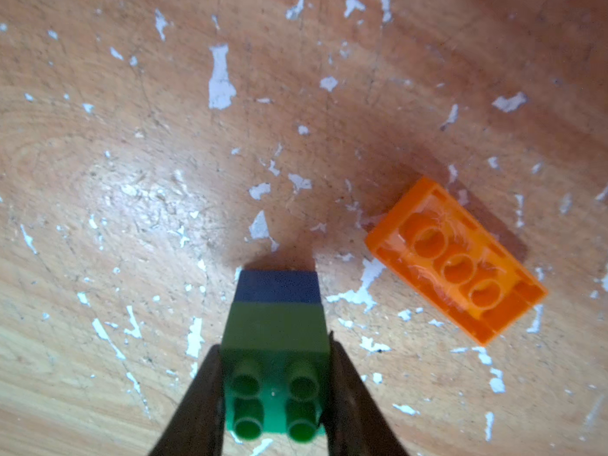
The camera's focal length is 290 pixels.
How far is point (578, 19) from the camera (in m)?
0.097
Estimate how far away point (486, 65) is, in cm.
10.1
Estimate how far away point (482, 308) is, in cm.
11.3
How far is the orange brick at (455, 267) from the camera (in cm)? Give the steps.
Physical size ≈ 6.5 cm
Opposite edges: (393, 206), (511, 323)
Size in pixels = sqrt((511 - 393)^2 + (323 - 206)^2) = 166 px
Depth = focal length * physical size / size in pixels = 290 * 6.5 / 166 = 11.4 cm
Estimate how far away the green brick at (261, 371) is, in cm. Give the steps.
Physical size ≈ 3.0 cm
Opposite edges: (224, 371), (328, 372)
Size in pixels = sqrt((328 - 224)^2 + (372 - 371)^2) = 104 px
Depth = focal length * physical size / size in pixels = 290 * 3.0 / 104 = 8.4 cm
